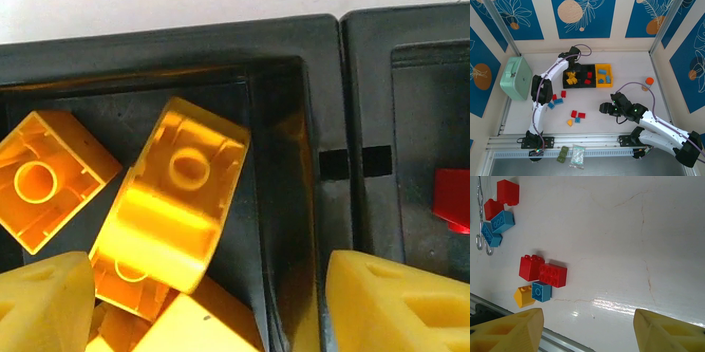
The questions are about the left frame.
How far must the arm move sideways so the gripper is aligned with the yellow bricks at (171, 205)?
Left 1 cm
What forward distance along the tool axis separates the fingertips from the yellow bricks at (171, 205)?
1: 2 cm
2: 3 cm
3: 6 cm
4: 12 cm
2
